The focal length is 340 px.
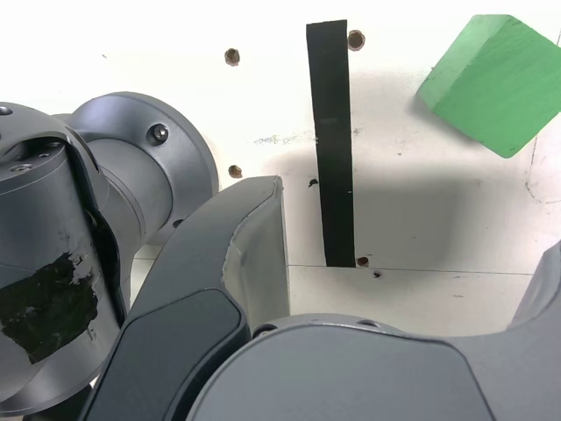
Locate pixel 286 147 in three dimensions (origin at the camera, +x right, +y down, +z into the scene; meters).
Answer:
(0.005, -0.037, 0.201)

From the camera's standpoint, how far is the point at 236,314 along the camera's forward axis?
0.07m

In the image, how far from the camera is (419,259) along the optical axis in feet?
0.72

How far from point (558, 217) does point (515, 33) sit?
0.12 metres

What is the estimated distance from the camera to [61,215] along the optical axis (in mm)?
127

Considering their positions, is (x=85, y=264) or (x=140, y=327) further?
(x=85, y=264)

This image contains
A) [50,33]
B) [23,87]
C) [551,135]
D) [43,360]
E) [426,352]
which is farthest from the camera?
[23,87]

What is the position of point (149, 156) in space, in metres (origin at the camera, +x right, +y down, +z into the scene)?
(-0.075, -0.032, 0.198)

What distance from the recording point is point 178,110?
203 millimetres

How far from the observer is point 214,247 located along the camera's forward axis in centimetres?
8.6

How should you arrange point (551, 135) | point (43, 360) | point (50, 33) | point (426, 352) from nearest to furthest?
point (426, 352), point (43, 360), point (551, 135), point (50, 33)

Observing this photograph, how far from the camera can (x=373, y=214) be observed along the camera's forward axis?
8.31 inches

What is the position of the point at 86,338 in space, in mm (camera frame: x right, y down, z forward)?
(-83, 55, 147)

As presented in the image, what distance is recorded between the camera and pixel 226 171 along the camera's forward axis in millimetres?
217

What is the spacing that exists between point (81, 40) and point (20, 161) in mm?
115

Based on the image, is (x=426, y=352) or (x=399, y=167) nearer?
(x=426, y=352)

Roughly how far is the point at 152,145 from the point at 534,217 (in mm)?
221

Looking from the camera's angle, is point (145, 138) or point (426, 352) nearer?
point (426, 352)

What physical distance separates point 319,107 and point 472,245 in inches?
4.93

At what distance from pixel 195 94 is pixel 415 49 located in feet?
0.39

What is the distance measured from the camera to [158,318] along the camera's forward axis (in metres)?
0.07

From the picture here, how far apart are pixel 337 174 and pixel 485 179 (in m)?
0.08

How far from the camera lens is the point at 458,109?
136 mm
